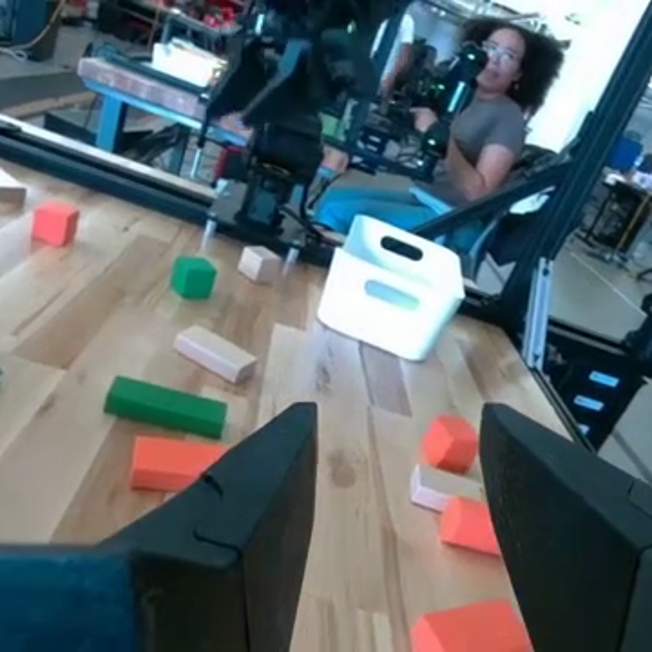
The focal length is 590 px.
> Is the gripper to the left of the plain tan wooden cube seen at (x=200, y=345) in the image? (Y/N)
N
> find the forward offset of the plain tan wooden cube seen at (x=200, y=345) from the fingertips along the approach axis
approx. 0.331 m
